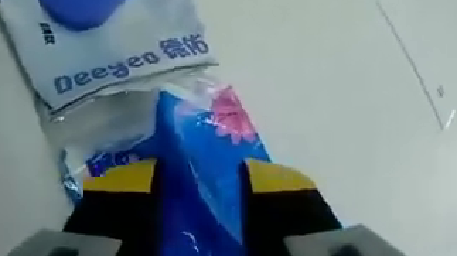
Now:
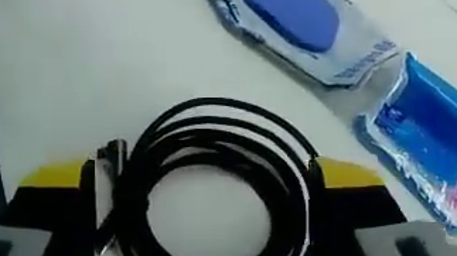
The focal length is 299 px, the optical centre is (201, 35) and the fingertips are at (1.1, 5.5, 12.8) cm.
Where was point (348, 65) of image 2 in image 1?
[85, 67]
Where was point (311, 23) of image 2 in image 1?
out of view
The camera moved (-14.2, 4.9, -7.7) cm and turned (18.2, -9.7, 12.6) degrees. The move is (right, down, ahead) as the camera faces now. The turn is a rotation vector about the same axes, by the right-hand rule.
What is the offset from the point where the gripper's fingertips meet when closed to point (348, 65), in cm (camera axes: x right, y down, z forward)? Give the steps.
Same point in image 1: (85, 67)
Lens distortion: too large to triangulate
Depth ≈ 22.1 cm
Right of the camera ≈ 11.9 cm
Down from the camera ≈ 2.5 cm
Offset = (right, down, depth) - fingertips = (11.9, 2.5, 22.1) - (1.1, 5.5, 12.8) = (10.8, -3.0, 9.3) cm
If I closed now, would that point be between the fingertips? no
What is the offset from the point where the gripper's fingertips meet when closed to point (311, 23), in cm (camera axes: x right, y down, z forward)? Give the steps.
Same point in image 1: out of view, so can't triangulate
Depth ≈ 25.8 cm
Right of the camera ≈ 10.0 cm
Down from the camera ≈ -1.1 cm
Offset = (right, down, depth) - fingertips = (10.0, -1.1, 25.8) - (1.1, 5.5, 12.8) = (8.9, -6.6, 13.0) cm
If I closed now, would that point be between the fingertips? no
